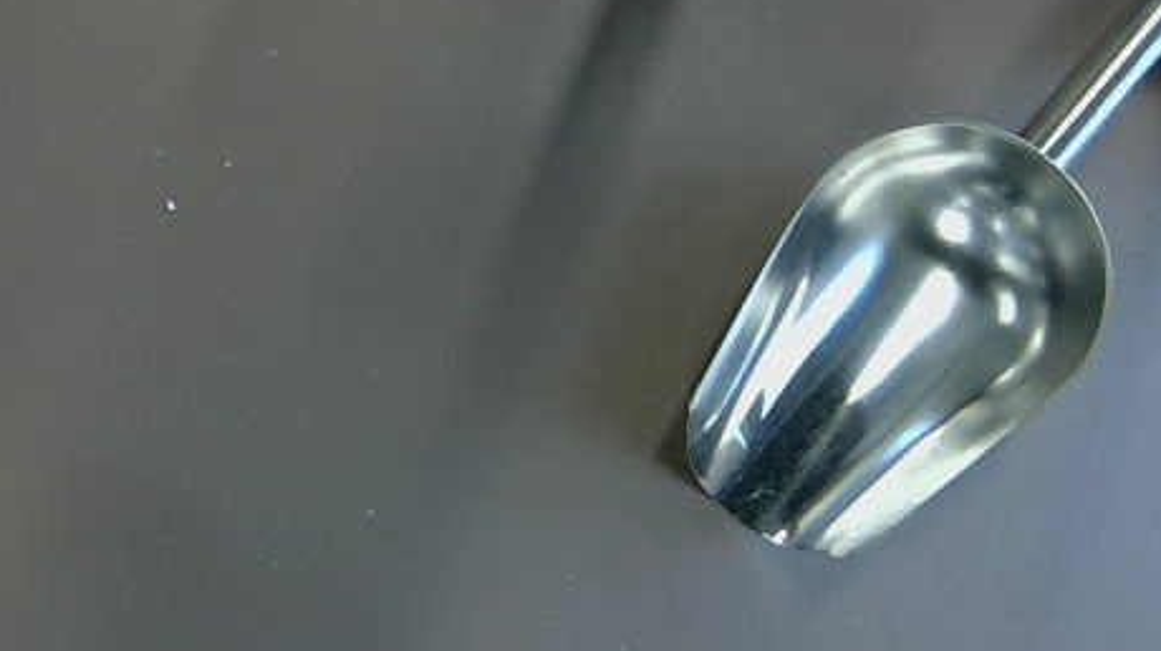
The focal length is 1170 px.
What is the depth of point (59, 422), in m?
0.370
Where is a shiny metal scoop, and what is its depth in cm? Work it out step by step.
Location: (912, 331)
Edge pixels: (887, 135), (1085, 365)
Apparent size = sqrt((1085 - 887)^2 + (365 - 135)^2) = 303 px
Physical size: about 9.2 cm
Depth = focal length * physical size / apparent size = 1170 * 9.2 / 303 = 35.5 cm
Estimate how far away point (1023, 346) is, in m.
0.370
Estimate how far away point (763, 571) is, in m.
0.374
